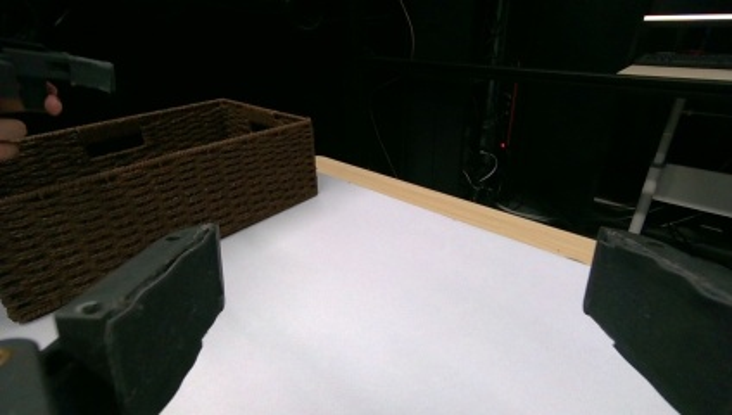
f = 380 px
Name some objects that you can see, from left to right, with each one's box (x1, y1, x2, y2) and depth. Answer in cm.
- brown wicker basket: [0, 100, 318, 323]; 36.2 cm
- black keyboard: [634, 52, 732, 69]; 120.3 cm

